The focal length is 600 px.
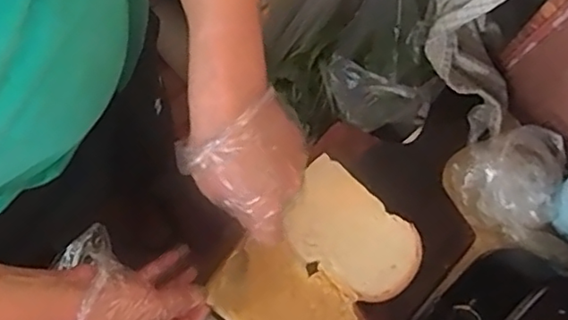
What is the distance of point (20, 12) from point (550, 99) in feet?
1.51

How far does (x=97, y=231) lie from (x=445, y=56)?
347 mm

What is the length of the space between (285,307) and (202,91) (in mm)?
232

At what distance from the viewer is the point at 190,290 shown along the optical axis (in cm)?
53.2

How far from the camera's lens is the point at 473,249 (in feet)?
1.93

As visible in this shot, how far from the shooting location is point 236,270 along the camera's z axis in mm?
521

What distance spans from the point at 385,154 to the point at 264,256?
0.518 ft

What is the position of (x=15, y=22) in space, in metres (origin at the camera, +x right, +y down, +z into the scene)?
(-0.134, -0.068, 0.291)

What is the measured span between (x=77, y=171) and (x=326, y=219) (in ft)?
0.81

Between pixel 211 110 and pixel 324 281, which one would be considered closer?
pixel 211 110

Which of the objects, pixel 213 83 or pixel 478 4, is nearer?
pixel 213 83

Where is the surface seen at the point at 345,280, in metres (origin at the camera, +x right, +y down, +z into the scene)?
(0.056, 0.110, 0.551)

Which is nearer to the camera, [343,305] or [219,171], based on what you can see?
[219,171]

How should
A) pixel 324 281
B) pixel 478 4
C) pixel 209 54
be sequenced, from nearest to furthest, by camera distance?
pixel 209 54 < pixel 478 4 < pixel 324 281

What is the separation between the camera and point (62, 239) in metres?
0.55

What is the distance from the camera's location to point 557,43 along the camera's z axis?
1.687 ft

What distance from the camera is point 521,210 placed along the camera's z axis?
556 millimetres

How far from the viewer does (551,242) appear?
56.7cm

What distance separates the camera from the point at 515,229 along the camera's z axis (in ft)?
1.91

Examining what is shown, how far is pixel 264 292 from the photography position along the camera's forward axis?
1.788 ft

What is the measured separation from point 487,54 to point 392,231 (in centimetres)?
20.5

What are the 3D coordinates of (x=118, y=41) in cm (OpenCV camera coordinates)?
(-11.5, -8.2, 41.0)

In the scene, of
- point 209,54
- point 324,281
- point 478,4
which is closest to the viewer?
point 209,54
